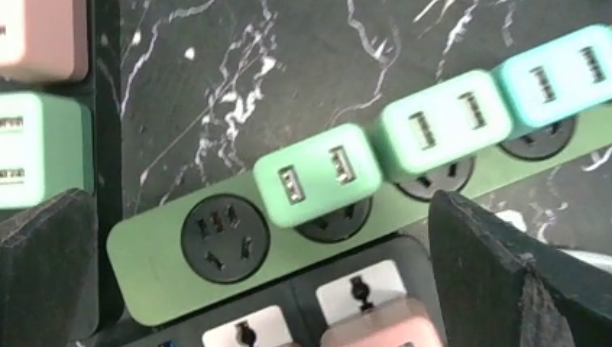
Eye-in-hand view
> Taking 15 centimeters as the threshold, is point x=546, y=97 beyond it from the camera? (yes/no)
Yes
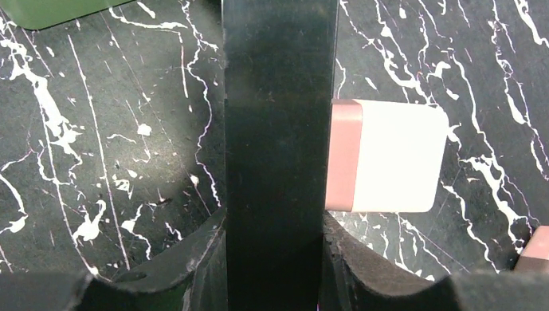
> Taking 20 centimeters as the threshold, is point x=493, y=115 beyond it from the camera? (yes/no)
Yes
